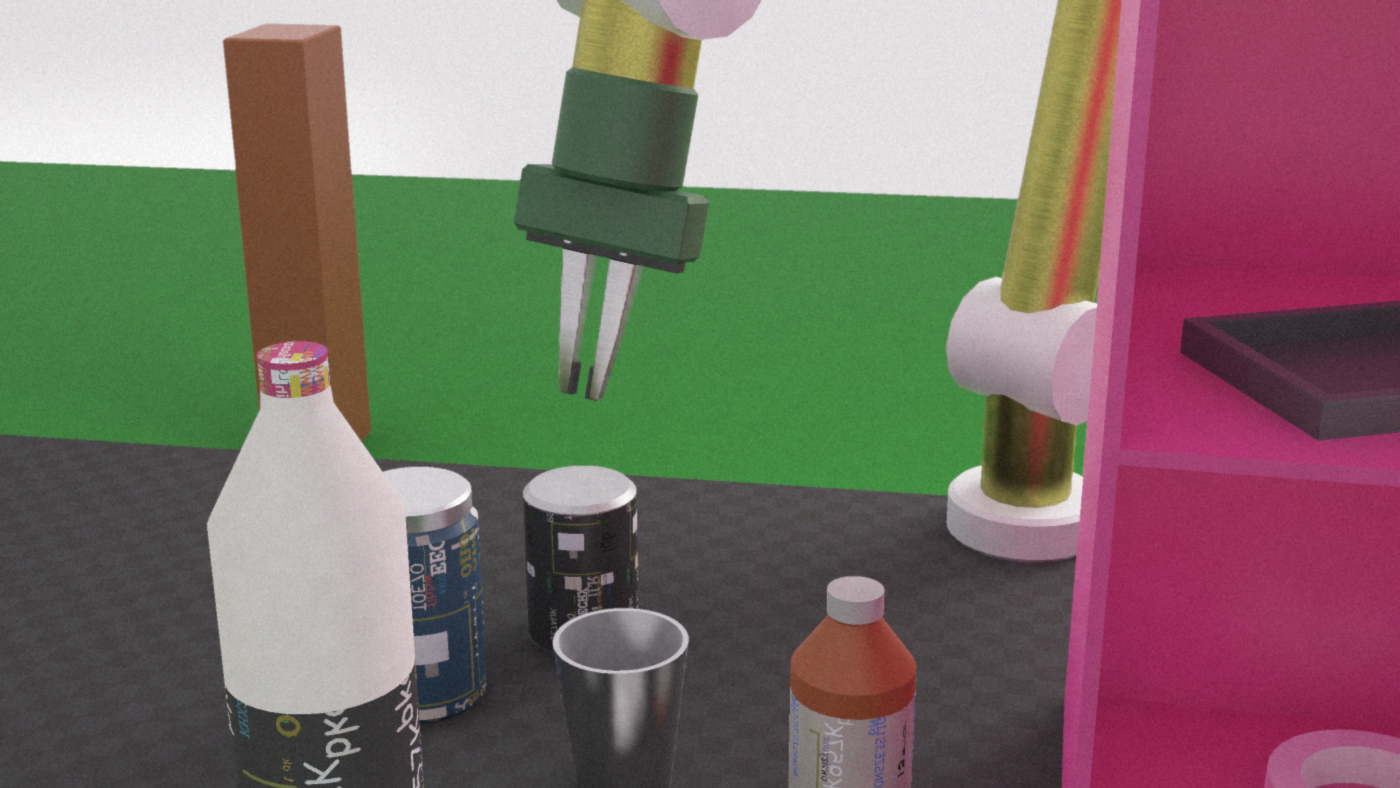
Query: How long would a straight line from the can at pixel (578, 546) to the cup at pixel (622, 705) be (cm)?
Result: It comes to 18.9 cm.
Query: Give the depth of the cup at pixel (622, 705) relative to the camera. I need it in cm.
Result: Close to 92.5 cm.
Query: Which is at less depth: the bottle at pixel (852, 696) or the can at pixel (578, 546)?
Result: The bottle, by the look of it.
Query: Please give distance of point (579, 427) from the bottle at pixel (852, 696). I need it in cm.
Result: About 269.5 cm, straight-line.
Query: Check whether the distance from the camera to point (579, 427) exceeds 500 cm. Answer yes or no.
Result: no
